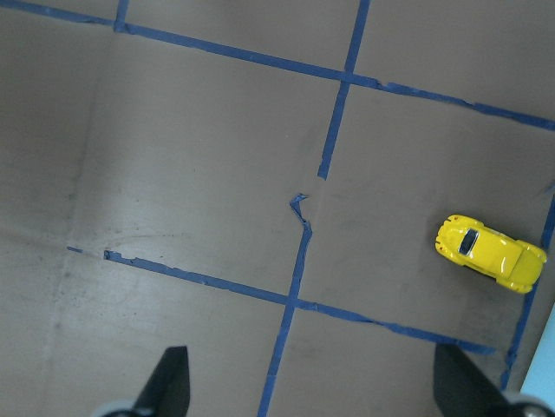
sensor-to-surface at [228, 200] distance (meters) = 0.423
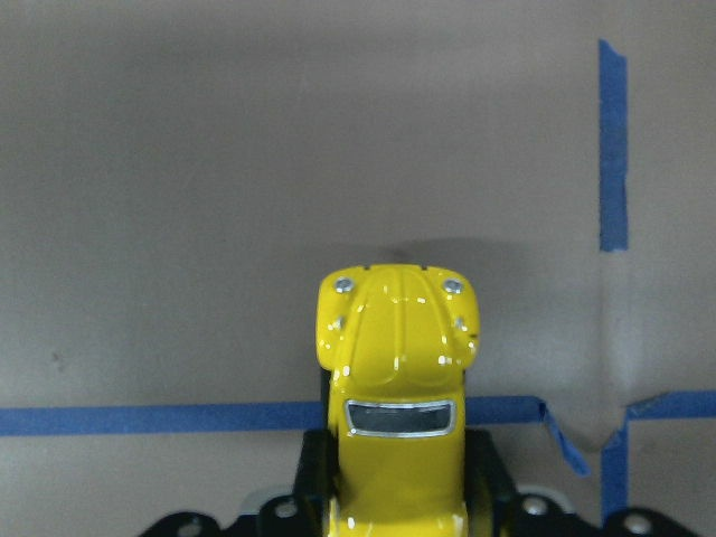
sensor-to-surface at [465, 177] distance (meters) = 0.188
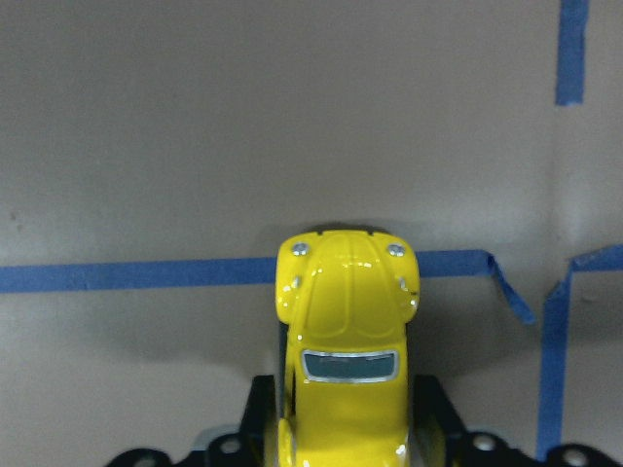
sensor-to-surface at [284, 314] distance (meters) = 0.150
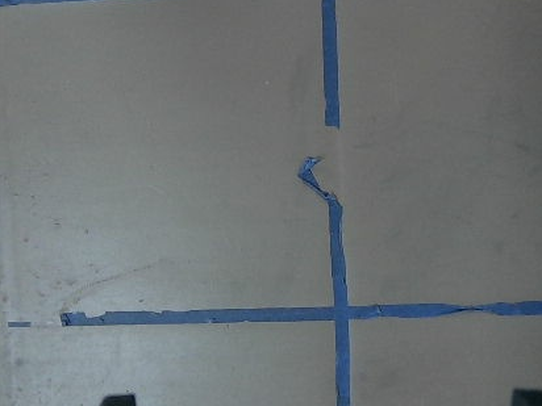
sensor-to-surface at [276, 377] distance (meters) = 0.453
